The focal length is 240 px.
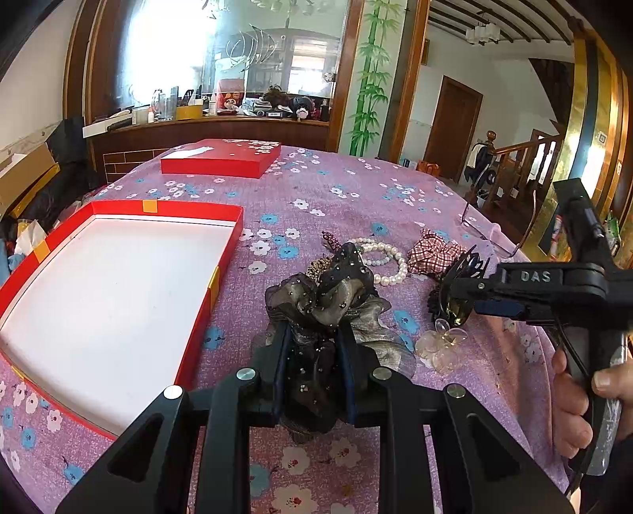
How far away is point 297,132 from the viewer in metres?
0.79

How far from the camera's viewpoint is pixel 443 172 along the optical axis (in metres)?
3.93

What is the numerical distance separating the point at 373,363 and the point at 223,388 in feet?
0.18

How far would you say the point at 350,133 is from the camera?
946 millimetres

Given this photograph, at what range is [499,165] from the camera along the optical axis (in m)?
2.17

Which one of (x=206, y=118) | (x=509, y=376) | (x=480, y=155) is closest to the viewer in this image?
(x=509, y=376)

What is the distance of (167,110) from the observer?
2.238ft

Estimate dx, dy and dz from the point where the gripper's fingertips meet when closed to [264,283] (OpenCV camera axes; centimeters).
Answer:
(-4.7, -1.7, 9.4)

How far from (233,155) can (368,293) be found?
45.6 centimetres

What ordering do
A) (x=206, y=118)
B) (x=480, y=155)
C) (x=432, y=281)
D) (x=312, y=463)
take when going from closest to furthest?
(x=312, y=463), (x=432, y=281), (x=206, y=118), (x=480, y=155)

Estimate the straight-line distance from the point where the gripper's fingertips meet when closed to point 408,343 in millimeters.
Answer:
104

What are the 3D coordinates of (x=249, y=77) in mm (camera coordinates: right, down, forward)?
(-272, -782, 767)

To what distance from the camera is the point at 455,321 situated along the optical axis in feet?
0.63

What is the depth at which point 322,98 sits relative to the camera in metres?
0.79

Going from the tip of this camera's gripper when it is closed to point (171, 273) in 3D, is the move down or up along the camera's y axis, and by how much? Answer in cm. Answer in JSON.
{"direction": "up", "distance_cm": 2.6}

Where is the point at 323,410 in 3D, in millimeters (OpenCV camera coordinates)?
(4, 60, 87)

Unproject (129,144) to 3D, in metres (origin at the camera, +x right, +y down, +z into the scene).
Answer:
(-0.806, -0.526, 0.734)

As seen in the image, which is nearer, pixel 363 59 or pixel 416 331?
pixel 416 331

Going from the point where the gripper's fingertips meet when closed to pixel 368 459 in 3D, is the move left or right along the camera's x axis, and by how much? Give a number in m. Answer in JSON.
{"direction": "right", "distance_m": 0.033}

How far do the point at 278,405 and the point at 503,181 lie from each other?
3597 mm

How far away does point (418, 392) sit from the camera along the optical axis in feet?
0.23

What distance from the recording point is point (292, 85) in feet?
2.61

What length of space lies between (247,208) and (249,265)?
5.23 inches

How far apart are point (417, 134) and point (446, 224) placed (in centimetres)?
429.2

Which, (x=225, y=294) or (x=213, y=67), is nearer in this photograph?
(x=225, y=294)

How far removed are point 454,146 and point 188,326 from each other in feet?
16.56
